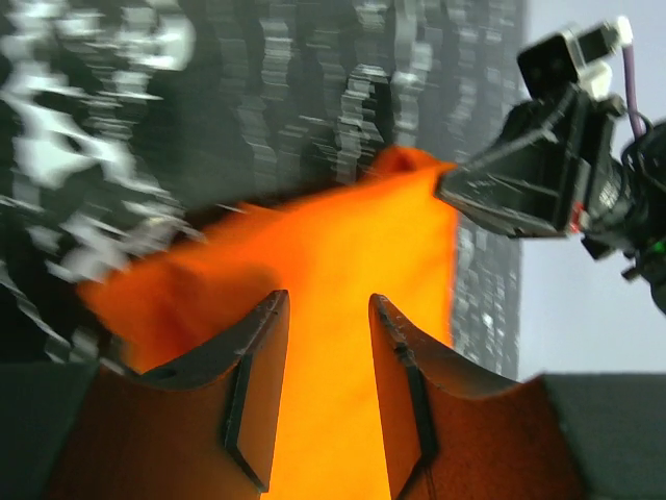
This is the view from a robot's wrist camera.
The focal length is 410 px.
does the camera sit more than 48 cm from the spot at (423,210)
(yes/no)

no

